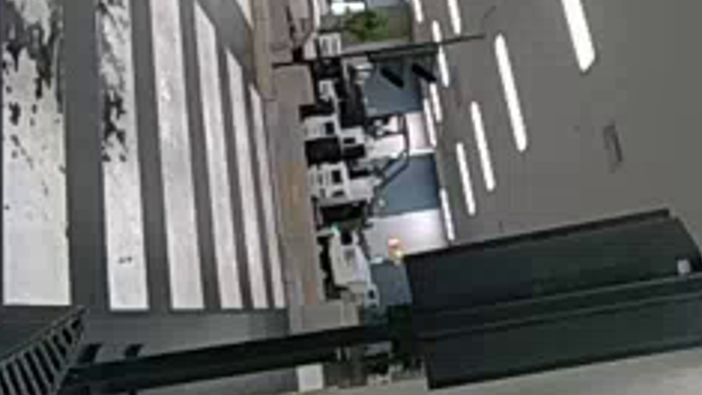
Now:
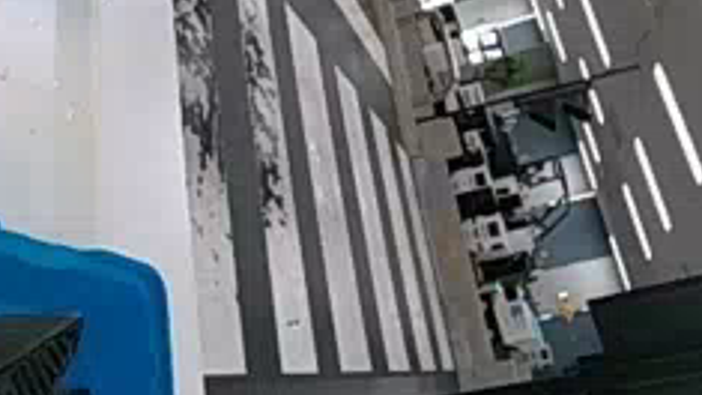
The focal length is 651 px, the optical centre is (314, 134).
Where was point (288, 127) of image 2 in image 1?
[138, 60]
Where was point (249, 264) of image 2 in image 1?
[82, 199]
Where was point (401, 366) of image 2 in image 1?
[234, 304]
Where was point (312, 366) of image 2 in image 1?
[142, 303]
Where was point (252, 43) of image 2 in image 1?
out of view
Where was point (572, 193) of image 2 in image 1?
[412, 147]
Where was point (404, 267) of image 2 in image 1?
[246, 209]
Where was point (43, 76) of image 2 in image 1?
out of view
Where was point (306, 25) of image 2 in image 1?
out of view
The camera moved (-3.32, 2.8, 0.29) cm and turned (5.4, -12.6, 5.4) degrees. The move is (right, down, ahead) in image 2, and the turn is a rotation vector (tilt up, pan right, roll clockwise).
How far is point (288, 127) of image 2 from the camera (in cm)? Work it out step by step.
Same point in image 1: (138, 60)
Lens distortion: small
With the camera's turn undone = (138, 60) rotated by (-5.4, 12.6, -5.4) degrees = (283, 133)
Shift in y = 133 - 127 = 6 px, too small to triangulate
Depth by eye ≈ 351.7 cm
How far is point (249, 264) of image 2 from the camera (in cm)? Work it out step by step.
Same point in image 1: (82, 199)
Lens distortion: small
With the camera's turn undone = (82, 199) rotated by (-5.4, 12.6, -5.4) degrees = (241, 271)
Shift in x = 241 - 249 = -8 px, too small to triangulate
Depth by eye ≈ 259.9 cm
